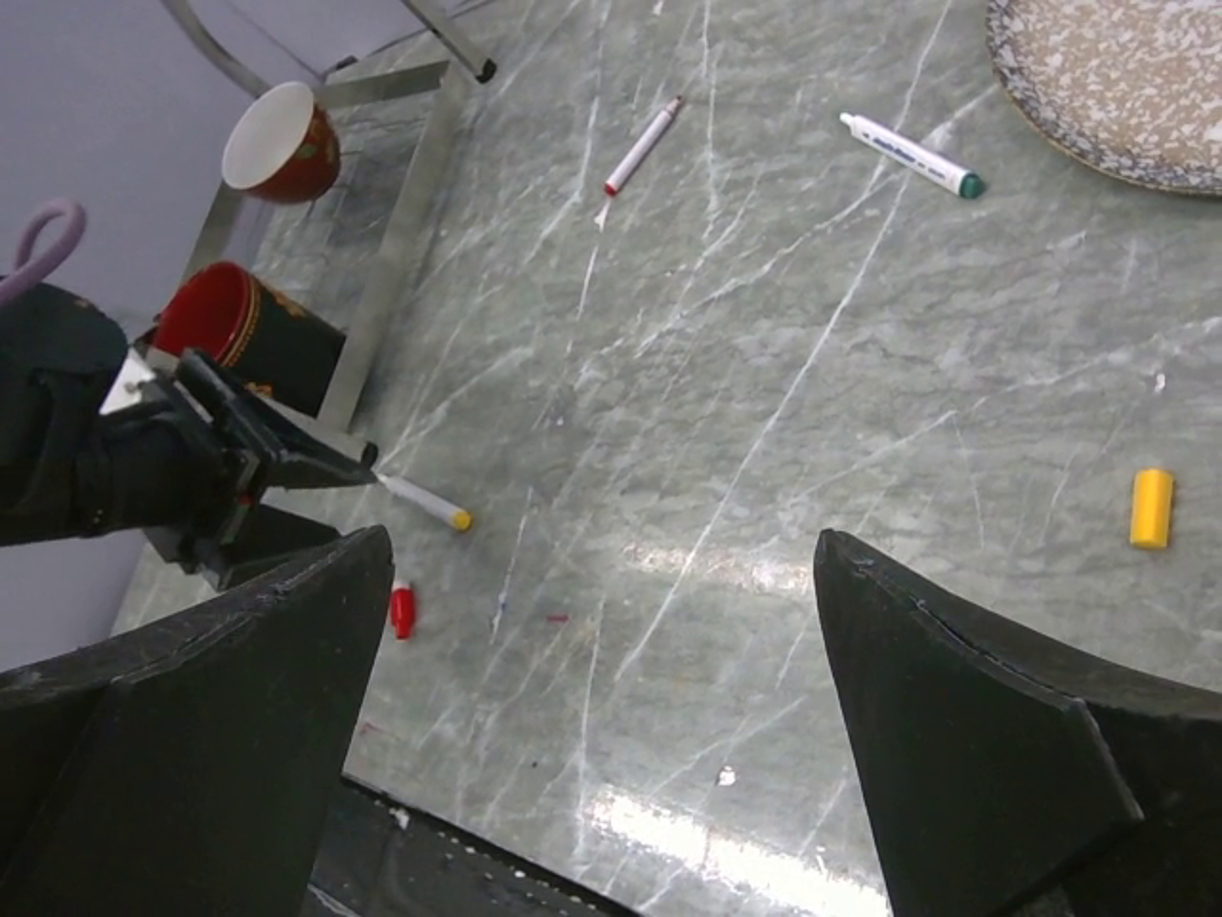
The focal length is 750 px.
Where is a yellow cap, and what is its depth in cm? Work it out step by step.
Location: (1150, 507)
Edges: (1149, 549), (1156, 468)
Size in the image = √((1156 − 1149)² + (549 − 468)²) = 81 px
True size ≈ 3.4 cm
Depth = focal length × true size / size in the image = 750 × 3.4 / 81 = 31.5 cm
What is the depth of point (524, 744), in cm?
43.2
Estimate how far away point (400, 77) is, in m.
0.713
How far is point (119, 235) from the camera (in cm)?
75.7
